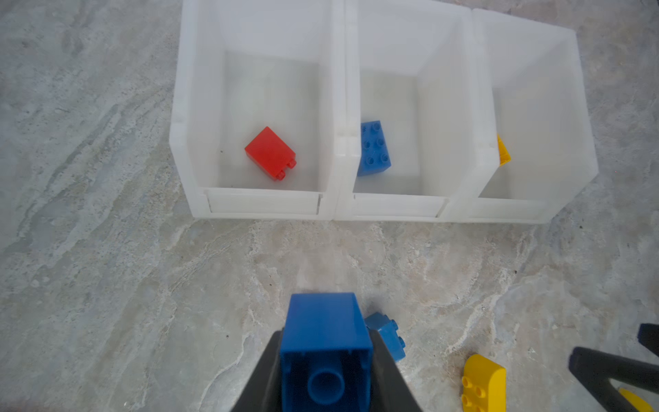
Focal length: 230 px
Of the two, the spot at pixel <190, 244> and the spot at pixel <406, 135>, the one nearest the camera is the spot at pixel <190, 244>.
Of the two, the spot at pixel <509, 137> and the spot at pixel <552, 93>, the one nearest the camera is the spot at pixel <552, 93>.
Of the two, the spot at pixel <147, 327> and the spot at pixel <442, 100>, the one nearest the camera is the spot at pixel <147, 327>.
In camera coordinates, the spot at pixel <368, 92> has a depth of 27 cm.
